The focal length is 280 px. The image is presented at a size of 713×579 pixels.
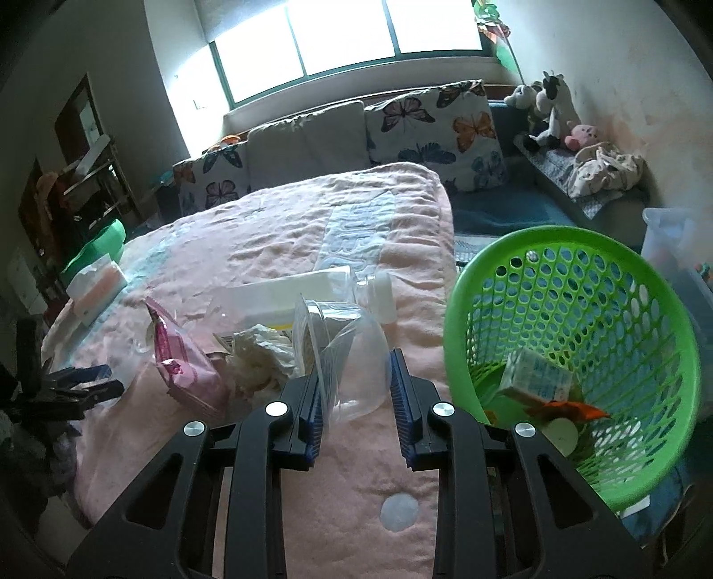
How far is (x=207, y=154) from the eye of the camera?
1125 mm

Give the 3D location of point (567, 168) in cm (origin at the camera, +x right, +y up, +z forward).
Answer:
(73.1, 41.8, 68.8)

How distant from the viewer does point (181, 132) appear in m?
1.243

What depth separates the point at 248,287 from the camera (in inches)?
9.48

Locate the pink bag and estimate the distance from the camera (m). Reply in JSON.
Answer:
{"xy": [187, 365], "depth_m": 0.156}

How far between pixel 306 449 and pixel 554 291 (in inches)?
13.07

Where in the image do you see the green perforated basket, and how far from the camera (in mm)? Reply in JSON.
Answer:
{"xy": [579, 250], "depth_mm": 226}

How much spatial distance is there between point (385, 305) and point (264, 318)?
10.7cm

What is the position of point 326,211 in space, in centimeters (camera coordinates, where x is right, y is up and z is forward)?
(-4.8, 11.5, 40.7)

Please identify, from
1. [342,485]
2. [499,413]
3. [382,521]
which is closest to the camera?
[382,521]

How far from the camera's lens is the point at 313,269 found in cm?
30.3

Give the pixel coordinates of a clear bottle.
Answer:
(355, 285)

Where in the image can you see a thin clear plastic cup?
[352, 361]

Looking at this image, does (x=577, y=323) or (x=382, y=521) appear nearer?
(x=382, y=521)

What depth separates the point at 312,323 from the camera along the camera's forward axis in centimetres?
12.1

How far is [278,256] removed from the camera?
34.1 centimetres

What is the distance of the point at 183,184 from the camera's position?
1.197 metres

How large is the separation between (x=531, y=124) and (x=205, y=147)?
1.951m

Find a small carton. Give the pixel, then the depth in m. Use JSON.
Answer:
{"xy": [534, 379], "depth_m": 0.297}

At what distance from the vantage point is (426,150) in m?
0.979

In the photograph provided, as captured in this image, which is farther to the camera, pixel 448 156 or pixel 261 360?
pixel 448 156

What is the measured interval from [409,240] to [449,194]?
85.6cm
